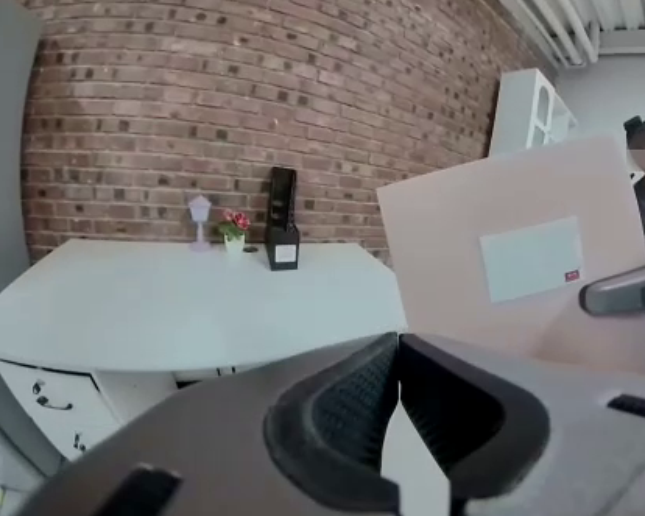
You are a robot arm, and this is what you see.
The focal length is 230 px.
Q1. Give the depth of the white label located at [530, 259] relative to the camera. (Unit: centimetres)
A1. 14.0

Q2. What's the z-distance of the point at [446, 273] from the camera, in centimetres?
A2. 18.1

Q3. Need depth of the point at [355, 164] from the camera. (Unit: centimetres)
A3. 98.4

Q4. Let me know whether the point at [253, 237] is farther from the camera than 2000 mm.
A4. no

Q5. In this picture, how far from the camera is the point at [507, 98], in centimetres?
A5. 92.3

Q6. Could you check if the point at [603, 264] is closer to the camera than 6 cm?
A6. no

